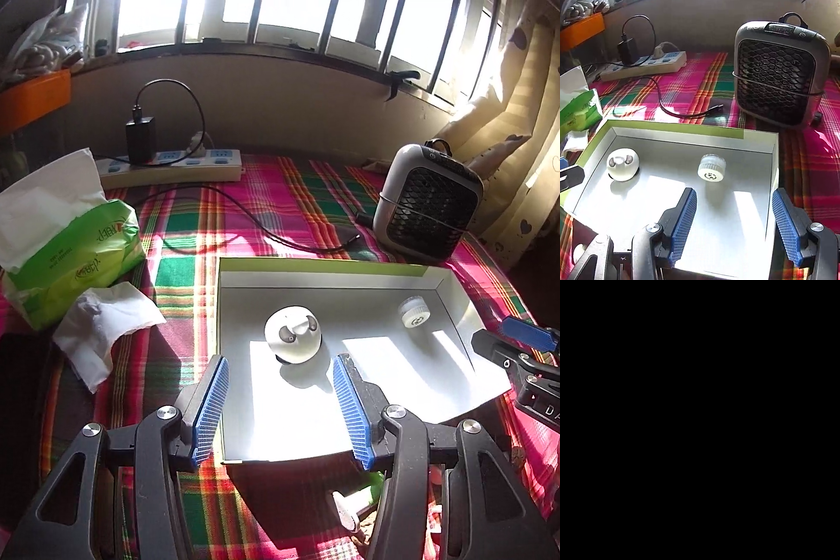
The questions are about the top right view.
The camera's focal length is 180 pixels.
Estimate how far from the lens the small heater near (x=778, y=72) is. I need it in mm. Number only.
178

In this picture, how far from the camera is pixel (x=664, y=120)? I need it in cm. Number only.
27.7

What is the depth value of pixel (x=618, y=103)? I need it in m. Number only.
0.348

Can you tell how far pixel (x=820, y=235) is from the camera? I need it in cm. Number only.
5.9

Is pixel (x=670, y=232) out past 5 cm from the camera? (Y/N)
Y

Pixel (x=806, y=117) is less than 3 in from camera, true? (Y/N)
N

